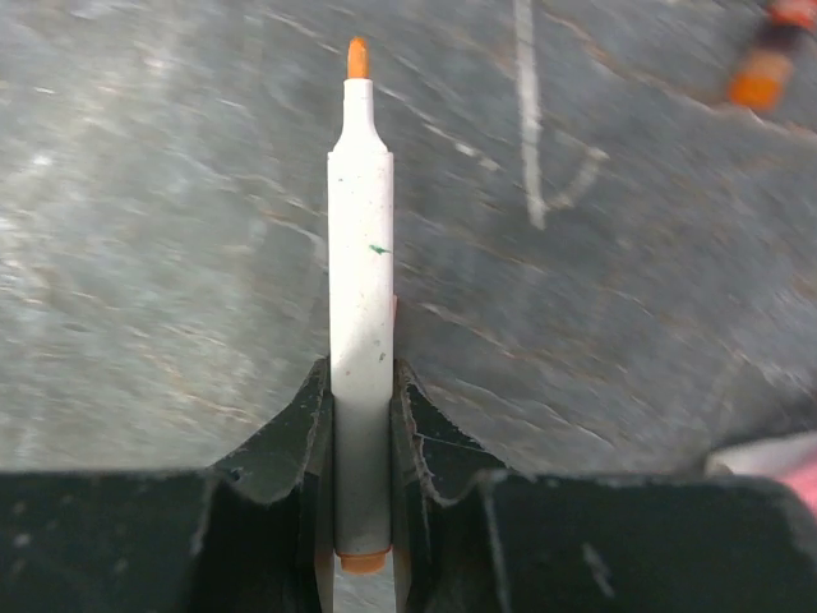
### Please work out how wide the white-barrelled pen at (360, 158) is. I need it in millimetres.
Approx. 12mm.

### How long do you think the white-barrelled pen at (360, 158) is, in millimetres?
Approx. 106mm.

